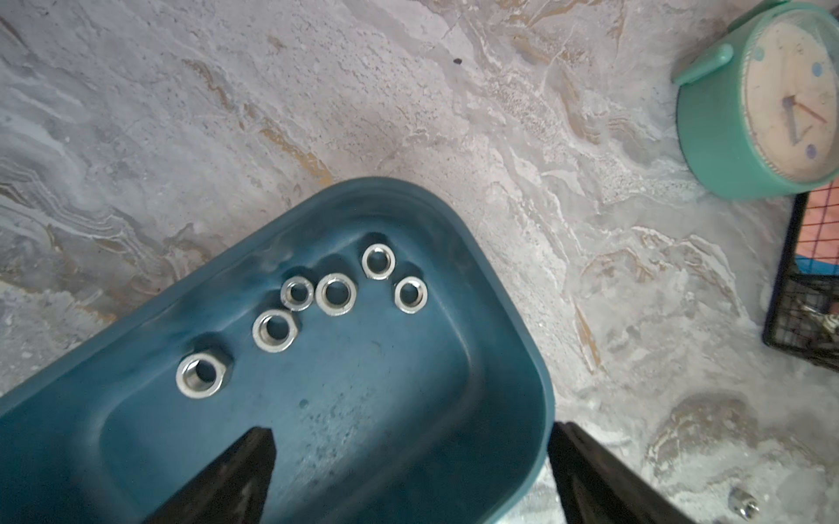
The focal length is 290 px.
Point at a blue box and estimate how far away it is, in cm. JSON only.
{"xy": [508, 312], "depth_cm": 13.9}
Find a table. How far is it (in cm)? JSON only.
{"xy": [227, 114], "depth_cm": 17.3}
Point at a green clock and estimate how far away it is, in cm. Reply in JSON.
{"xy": [748, 114], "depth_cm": 19.6}
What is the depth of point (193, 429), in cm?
17.1
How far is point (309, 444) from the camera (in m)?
0.18
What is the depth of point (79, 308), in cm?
16.2
